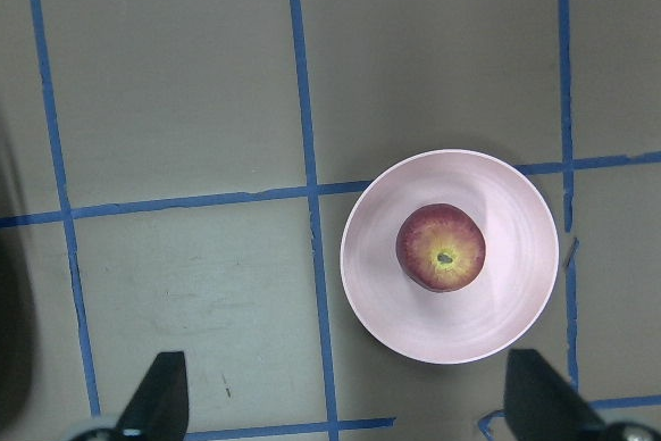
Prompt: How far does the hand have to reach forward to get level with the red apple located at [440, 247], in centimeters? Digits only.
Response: 28.1

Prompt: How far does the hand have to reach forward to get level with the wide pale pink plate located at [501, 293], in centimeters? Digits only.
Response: 34.2

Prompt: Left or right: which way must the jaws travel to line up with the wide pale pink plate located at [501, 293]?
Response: right

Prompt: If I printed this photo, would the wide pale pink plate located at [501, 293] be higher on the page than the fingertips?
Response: yes

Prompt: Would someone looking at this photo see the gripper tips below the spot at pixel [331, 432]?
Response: no

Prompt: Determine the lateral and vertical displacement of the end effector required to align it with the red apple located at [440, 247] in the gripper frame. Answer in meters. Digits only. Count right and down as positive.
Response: +0.092, +0.029

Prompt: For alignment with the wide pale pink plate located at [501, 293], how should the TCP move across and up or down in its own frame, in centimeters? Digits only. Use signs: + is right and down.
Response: +16.7, +8.8

